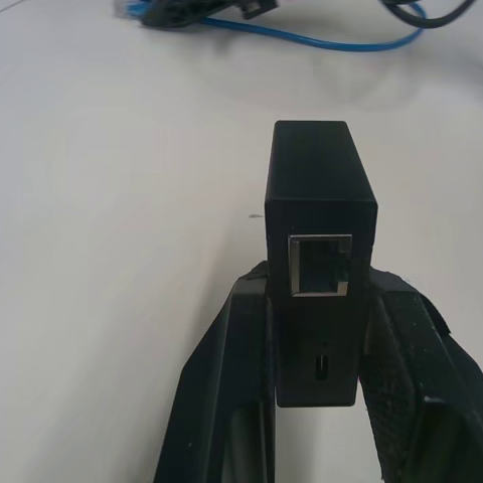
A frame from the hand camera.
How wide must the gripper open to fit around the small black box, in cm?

around 1.9 centimeters

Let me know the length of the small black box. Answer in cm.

around 7.1 centimeters

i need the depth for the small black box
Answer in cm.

around 7.1 centimeters

